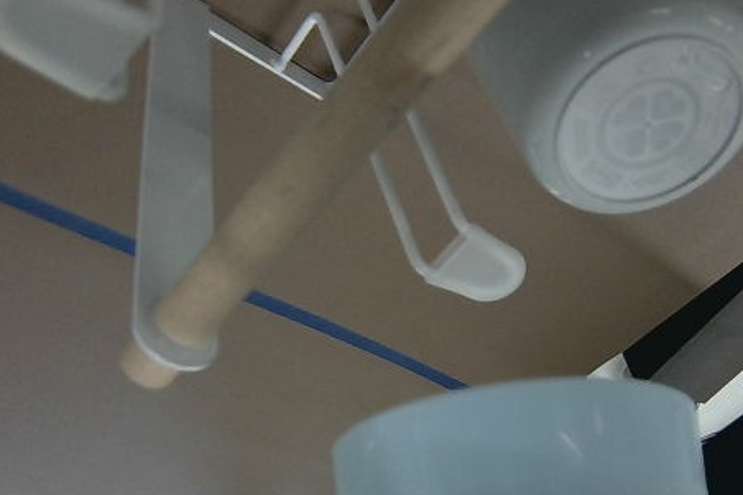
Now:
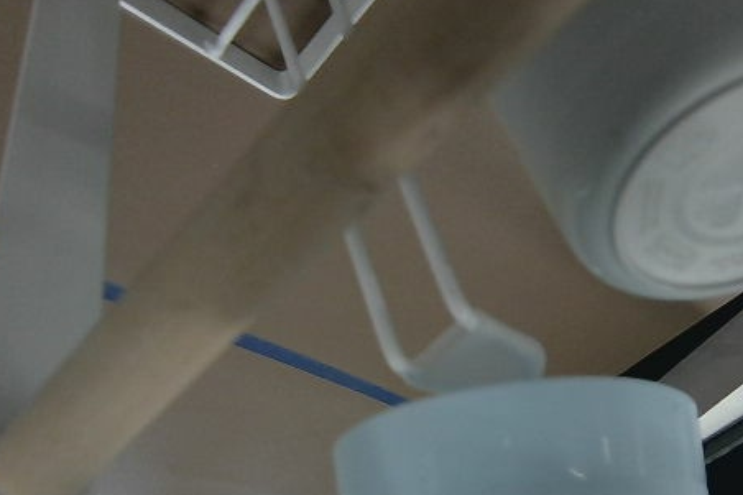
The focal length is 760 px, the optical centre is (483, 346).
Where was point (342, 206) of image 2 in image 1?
[380, 122]
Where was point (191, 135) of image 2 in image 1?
[258, 136]
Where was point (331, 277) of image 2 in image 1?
[370, 256]
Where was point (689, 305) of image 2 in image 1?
[685, 281]
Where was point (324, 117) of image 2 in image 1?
[369, 70]
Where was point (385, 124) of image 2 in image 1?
[402, 71]
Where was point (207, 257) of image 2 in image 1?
[302, 158]
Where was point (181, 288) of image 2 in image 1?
[286, 179]
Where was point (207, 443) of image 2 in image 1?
[266, 411]
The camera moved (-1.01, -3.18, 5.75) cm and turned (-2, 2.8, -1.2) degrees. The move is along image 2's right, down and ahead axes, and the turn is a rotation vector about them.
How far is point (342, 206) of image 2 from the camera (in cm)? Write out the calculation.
Match in image 1: (380, 122)
Lens distortion: small
Corrected for the turn = (380, 122) rotated by (2, -2.8, 1.2) degrees = (346, 88)
Disparity in y = 88 - 206 = -118 px
Pixels from centre = 88 - 346 = -258 px
Depth = (focal length × move down - pixels from centre × move ahead) / disparity = (760 × (-3.18) - (-258) × 5.75) / (-118) = (-2416.8 - (-1483.5)) / (-118) = -933.3 / (-118) = 7.9 cm
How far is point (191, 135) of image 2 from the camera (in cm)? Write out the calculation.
Match in image 1: (258, 136)
Lens distortion: small
Corrected for the turn = (258, 136) rotated by (2, -2.8, 1.2) degrees = (219, 98)
Disparity in y = 98 - 135 = -37 px
Pixels from centre = 98 - 346 = -248 px
Depth = (focal length × move down - pixels from centre × move ahead) / disparity = (760 × (-3.18) - (-248) × 5.75) / (-37) = (-2416.8 - (-1426)) / (-37) = -990.8 / (-37) = 26.8 cm
